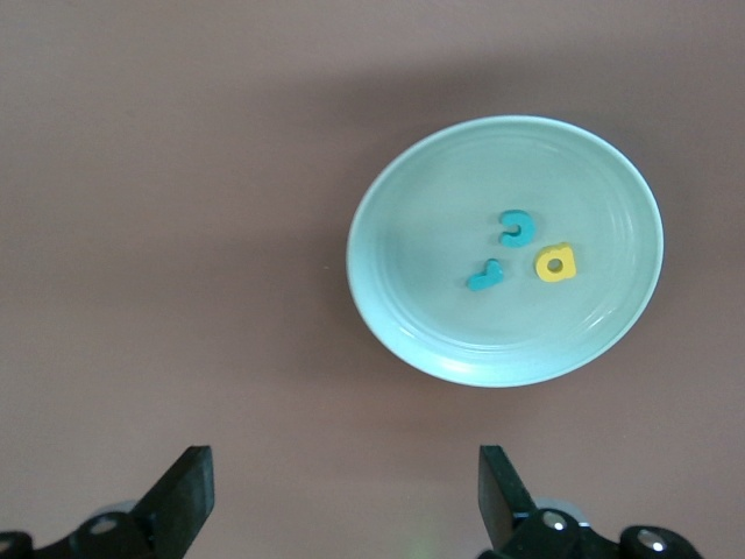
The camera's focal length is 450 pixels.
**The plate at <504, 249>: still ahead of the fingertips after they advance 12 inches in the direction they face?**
No.

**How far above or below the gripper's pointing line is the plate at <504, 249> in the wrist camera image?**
Up by 2.9 inches.

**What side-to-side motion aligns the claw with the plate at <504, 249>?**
Right by 3.8 inches.

